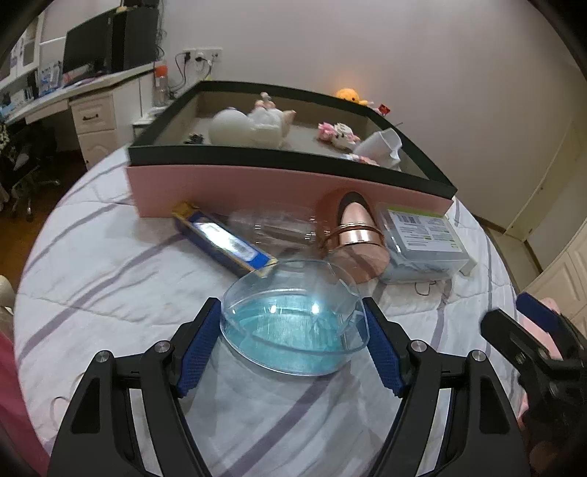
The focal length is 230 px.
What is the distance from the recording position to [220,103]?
0.28 metres

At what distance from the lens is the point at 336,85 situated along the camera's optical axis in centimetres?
108.6

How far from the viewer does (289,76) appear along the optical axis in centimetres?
105.2

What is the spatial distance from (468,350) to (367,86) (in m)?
1.44

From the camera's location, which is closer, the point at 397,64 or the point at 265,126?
the point at 265,126

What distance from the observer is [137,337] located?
0.305ft

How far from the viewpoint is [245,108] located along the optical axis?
295 mm

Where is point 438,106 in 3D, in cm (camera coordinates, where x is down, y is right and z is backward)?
(-92.7, 103.5, -109.3)

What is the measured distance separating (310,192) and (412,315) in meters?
0.12

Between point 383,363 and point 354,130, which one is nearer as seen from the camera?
point 383,363

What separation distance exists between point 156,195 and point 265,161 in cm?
8.1

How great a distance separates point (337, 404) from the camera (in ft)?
0.31

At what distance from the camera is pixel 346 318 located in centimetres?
11.7

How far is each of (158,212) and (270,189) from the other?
86 millimetres

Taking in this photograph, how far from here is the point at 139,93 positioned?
0.79 meters

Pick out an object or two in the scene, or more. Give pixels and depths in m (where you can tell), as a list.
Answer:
- blue box (223, 238): 0.131 m
- clear labelled box (421, 238)
- bed (110, 275): 0.110 m
- rose-gold bottle (358, 227): 0.132 m
- pink tray (256, 183): 0.145 m

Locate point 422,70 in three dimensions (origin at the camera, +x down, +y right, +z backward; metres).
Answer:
(-1.077, 0.845, -0.924)

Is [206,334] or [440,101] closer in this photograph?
[206,334]
